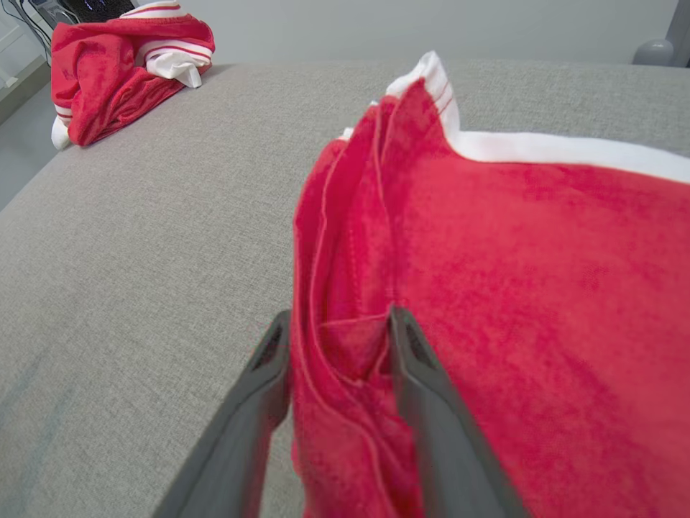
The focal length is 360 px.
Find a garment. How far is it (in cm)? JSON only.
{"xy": [126, 60], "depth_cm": 35.9}
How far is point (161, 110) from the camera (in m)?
0.375
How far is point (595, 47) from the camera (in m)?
0.410
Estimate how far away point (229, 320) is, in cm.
18.1
